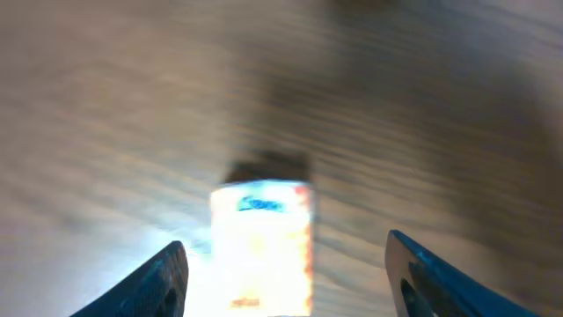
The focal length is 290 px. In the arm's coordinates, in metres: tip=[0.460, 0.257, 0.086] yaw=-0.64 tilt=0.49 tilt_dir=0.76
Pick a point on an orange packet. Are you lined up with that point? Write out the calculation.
Orange packet: at (260, 208)
Where the gripper would land: (269, 228)
Error right in the picture ≈ -0.005 m
Error up in the picture ≈ 0.011 m
Picture right, in the arm's axes = (cos(yaw), sin(yaw)) = (cos(-0.64), sin(-0.64)) = (0.802, -0.597)
Picture up, in the arm's axes = (-sin(yaw), cos(yaw)) = (0.597, 0.802)
Move = error right · picture right + error up · picture up = -0.005 · (0.802, -0.597) + 0.011 · (0.597, 0.802) = (0.003, 0.012) m
Target = tip + move = (0.460, 0.257) + (0.003, 0.012) = (0.463, 0.269) m
Length of the move = √(0.003² + 0.012²) = 0.012 m
Lined up (within 0.02 m)? 0.012 < 0.02, so yes
